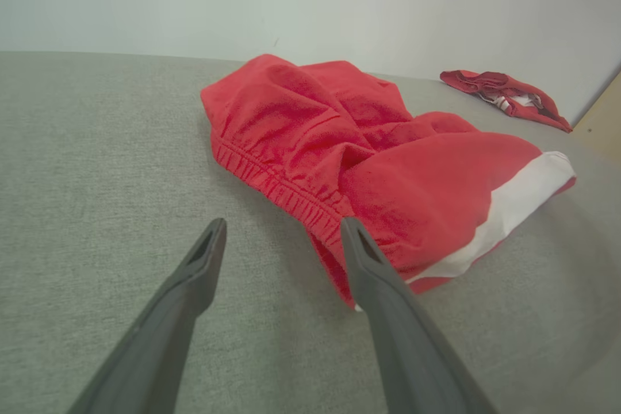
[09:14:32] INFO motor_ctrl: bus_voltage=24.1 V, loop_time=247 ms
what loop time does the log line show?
the log line shows a loop time of 247 ms.
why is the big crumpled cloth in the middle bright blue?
it's not blue, it's mostly red
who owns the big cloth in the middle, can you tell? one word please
unknown
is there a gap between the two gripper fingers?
yes, they're apart
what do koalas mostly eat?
eucalyptus leaves
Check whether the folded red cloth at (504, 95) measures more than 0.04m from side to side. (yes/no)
yes
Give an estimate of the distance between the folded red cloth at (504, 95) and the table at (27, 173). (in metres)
around 0.623m
